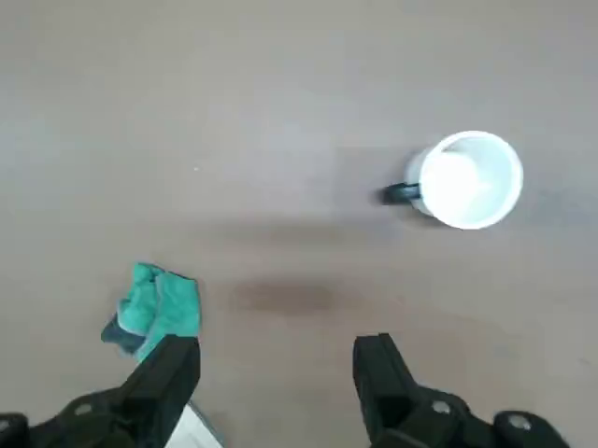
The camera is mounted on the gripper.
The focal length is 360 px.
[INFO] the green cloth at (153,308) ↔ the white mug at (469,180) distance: 0.402 metres.
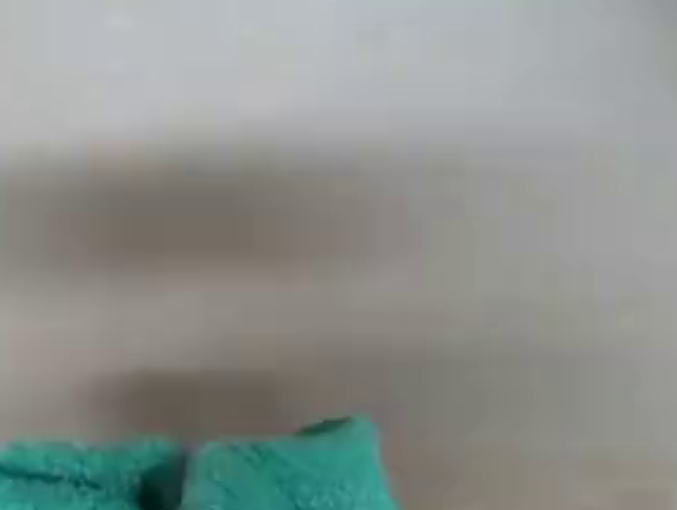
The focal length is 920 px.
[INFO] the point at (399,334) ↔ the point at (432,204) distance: 0.034 metres.
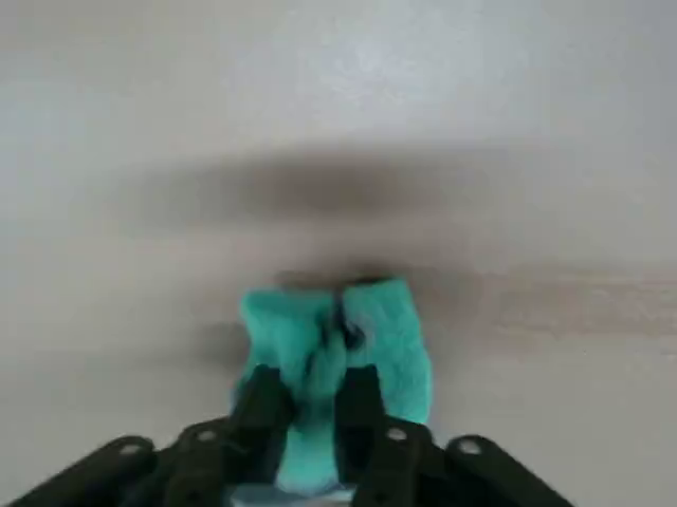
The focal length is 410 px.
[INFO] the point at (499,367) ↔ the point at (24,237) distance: 0.258 metres.
